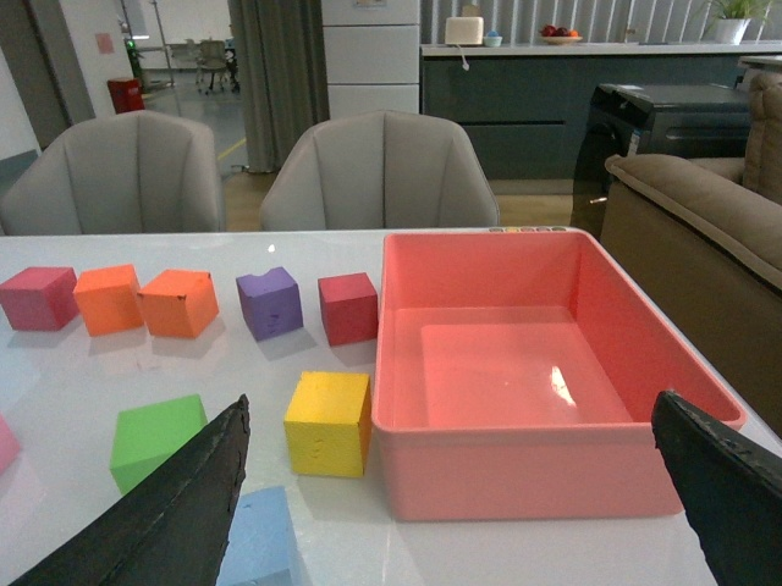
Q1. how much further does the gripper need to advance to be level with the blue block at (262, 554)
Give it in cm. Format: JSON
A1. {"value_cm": 9.3}

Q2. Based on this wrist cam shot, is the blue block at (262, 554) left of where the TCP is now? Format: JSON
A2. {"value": true}

